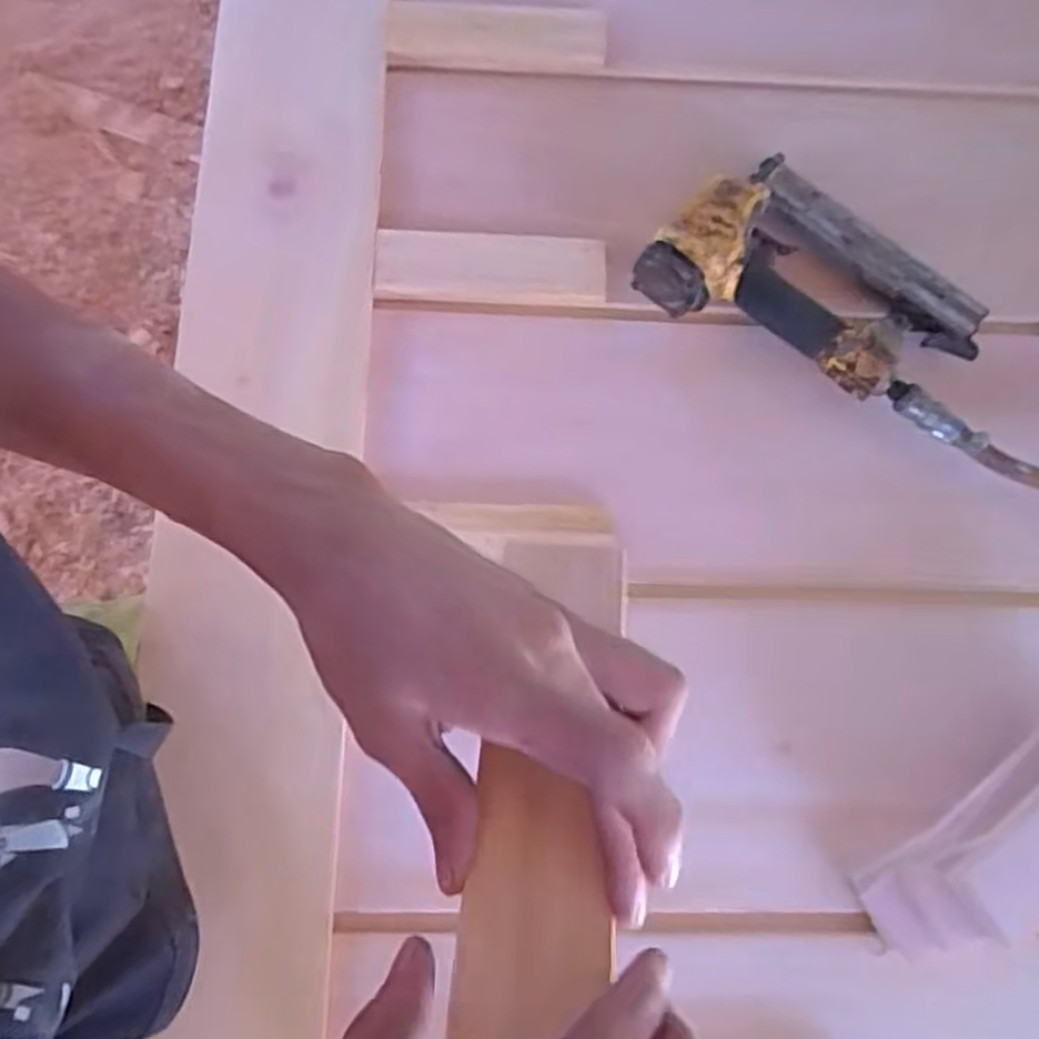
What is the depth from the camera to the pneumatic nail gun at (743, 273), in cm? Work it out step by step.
Edge pixels: (720, 177), (965, 359)
Physical span parallel to the image plane: about 22.7 cm
Apparent span = sqrt((965 - 720)^2 + (359 - 177)^2) = 305 px
Focal length: about 850 px
Depth = focal length * physical span / apparent span = 850 * 22.7 / 305 = 63.3 cm
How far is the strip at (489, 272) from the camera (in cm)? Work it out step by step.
Edge pixels: (375, 264), (607, 273)
Physical span parallel to the image plane: about 17.8 cm
Apparent span = sqrt((607 - 375)^2 + (273 - 264)^2) = 232 px
Depth = focal length * physical span / apparent span = 850 * 17.8 / 232 = 65.2 cm
